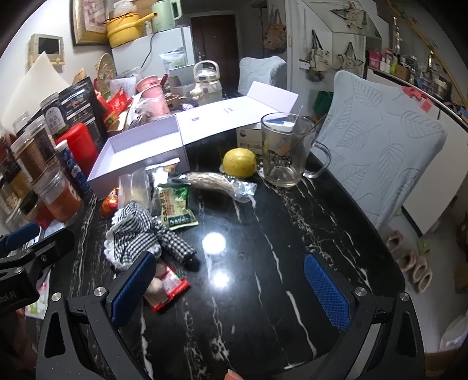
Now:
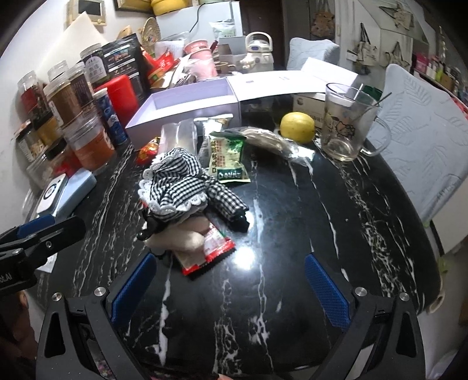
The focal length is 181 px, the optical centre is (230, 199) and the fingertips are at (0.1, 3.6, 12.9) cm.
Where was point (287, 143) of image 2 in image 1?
[228, 183]
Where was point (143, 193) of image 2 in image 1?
[108, 252]
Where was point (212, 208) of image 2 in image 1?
[168, 253]
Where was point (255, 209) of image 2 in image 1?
[204, 250]
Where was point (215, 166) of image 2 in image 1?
[165, 215]
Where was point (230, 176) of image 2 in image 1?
[180, 222]
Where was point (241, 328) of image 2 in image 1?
[205, 349]
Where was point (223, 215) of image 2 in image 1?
[177, 259]
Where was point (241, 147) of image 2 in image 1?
[186, 194]
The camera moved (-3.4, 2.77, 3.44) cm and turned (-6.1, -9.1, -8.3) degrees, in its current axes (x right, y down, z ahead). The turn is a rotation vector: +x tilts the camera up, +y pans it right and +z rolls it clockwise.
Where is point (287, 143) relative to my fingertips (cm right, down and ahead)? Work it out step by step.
Match in image 1: (228, 183)
Lens distortion: too large to triangulate
Estimated depth ≈ 22.6 cm
Right of the camera ≈ 7.6 cm
Down from the camera ≈ -7.5 cm
Offset = (right, down, depth) − fingertips = (7.6, -7.5, 22.6) − (0.1, 3.6, 12.9) = (7.5, -11.1, 9.7) cm
Between the fingers? no
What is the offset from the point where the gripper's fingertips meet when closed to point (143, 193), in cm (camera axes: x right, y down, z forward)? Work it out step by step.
Match in image 1: (108, 252)
Lens distortion: too large to triangulate
Estimated depth ≈ 14.9 cm
Right of the camera ≈ -7.9 cm
Down from the camera ≈ -0.6 cm
Offset = (right, down, depth) − fingertips = (-7.9, -0.6, 14.9) − (0.1, 3.6, 12.9) = (-8.0, -4.2, 2.0) cm
Between the fingers? no
